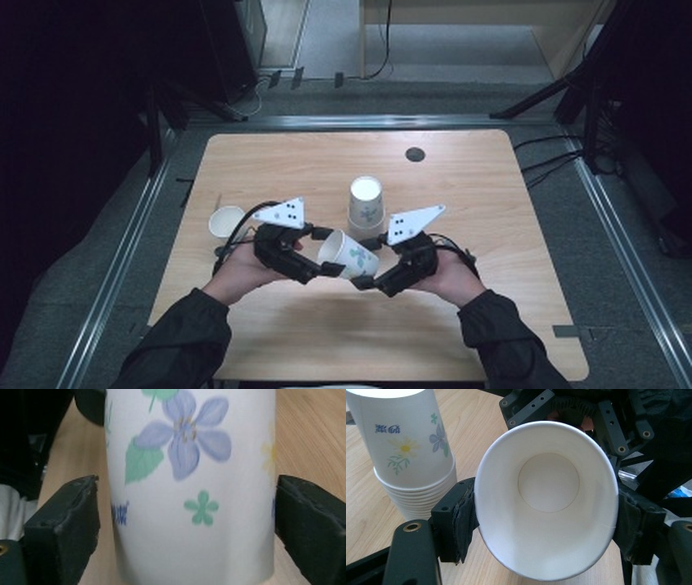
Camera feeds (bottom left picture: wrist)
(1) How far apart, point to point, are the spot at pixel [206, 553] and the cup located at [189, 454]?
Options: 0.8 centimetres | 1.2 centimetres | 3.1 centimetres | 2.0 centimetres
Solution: 3.1 centimetres
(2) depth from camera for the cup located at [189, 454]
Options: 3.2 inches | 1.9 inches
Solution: 3.2 inches
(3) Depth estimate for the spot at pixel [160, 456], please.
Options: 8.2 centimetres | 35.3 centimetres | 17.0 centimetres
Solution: 8.2 centimetres
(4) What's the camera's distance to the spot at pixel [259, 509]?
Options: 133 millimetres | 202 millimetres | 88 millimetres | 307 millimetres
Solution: 88 millimetres
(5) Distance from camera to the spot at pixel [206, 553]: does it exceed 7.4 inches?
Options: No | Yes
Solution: No
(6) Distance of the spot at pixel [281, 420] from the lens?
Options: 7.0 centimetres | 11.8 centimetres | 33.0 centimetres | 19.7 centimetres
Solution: 33.0 centimetres
